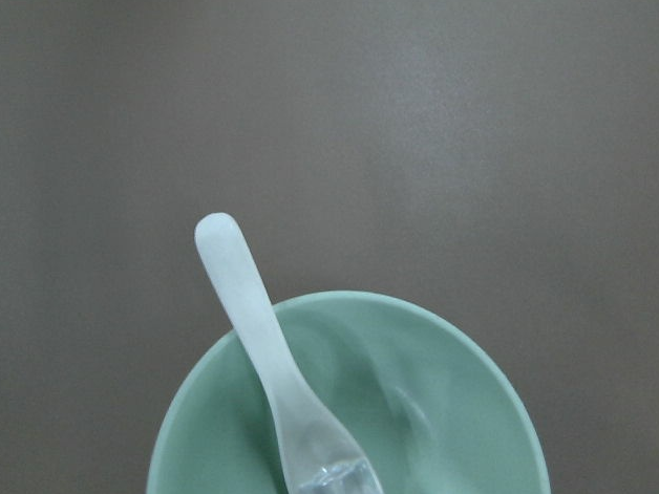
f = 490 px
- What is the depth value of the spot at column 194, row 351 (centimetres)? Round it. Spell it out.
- twenty-four centimetres
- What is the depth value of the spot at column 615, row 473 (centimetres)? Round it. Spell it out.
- twenty-one centimetres
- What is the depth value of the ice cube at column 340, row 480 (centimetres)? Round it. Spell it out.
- twenty centimetres
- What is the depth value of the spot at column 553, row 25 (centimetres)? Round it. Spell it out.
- twenty-eight centimetres
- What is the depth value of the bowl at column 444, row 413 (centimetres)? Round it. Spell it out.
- twenty centimetres
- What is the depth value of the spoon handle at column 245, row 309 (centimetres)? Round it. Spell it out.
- eighteen centimetres
